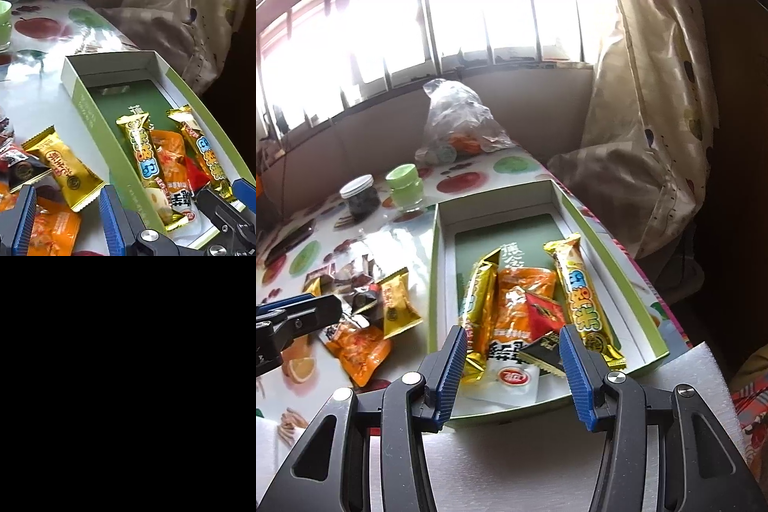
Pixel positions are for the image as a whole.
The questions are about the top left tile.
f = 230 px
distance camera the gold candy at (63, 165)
0.189 m
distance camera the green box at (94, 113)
0.227 m
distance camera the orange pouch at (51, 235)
0.162 m
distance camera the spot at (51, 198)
0.185 m
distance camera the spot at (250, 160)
0.907 m
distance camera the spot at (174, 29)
0.632 m
